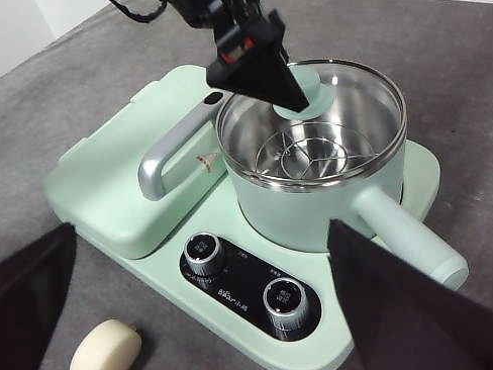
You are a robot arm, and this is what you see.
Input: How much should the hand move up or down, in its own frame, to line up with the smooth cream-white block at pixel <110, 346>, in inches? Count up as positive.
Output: -9.5
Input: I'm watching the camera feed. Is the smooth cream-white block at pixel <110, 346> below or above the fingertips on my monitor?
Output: below
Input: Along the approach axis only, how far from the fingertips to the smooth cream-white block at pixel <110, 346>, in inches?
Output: 7.5
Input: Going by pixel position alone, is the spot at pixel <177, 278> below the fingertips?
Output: yes
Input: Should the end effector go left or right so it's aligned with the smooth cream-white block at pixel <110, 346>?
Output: left
